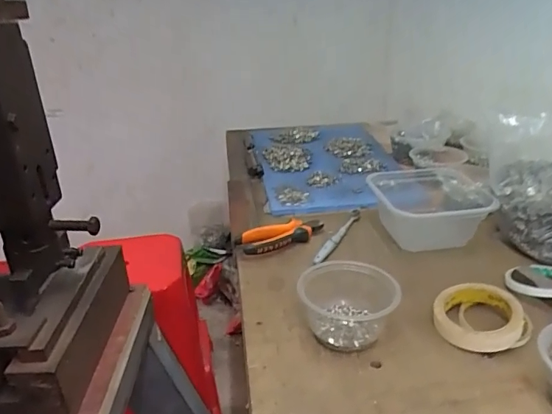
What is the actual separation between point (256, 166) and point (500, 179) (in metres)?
0.481

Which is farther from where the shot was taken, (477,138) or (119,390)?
(477,138)

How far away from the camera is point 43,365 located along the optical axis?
0.462m

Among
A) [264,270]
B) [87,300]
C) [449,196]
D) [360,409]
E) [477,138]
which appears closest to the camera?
[360,409]

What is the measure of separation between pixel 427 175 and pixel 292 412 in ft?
1.662

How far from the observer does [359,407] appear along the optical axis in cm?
44.4

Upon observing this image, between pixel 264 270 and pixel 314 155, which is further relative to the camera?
pixel 314 155

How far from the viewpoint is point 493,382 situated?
0.468 m

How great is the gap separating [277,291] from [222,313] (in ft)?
3.589

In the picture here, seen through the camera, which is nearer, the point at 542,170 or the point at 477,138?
the point at 542,170

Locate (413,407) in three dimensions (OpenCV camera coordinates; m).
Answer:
(0.136, 0.198, 0.441)

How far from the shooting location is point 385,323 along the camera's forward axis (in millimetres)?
541

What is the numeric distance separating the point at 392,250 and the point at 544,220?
21.8cm

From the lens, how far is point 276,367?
1.624 ft

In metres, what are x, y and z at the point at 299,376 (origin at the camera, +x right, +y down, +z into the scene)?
(0.025, 0.180, 0.484)

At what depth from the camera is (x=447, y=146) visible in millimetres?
1000

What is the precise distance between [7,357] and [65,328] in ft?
0.188

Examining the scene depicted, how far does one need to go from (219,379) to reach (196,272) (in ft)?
1.286

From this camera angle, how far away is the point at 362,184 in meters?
0.884

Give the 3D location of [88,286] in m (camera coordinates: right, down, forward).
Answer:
(-0.227, 0.096, 0.566)

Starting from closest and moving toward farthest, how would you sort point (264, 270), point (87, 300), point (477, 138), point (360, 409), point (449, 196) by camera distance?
1. point (360, 409)
2. point (87, 300)
3. point (264, 270)
4. point (449, 196)
5. point (477, 138)

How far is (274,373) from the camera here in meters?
0.487

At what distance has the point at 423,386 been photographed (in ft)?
1.530
